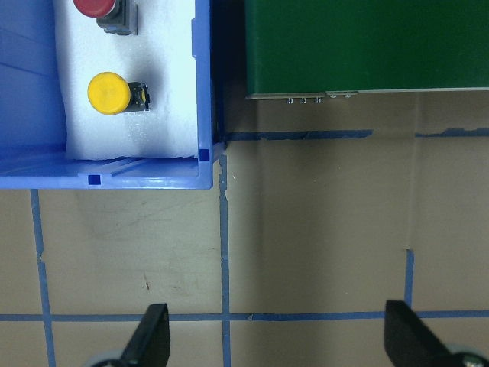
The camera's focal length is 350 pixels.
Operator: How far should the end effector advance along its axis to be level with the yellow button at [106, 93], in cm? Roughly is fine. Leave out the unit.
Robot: 18
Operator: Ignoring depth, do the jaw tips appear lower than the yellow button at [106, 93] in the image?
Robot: yes
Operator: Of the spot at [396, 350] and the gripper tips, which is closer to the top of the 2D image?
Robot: the gripper tips
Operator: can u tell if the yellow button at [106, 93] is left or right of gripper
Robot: left
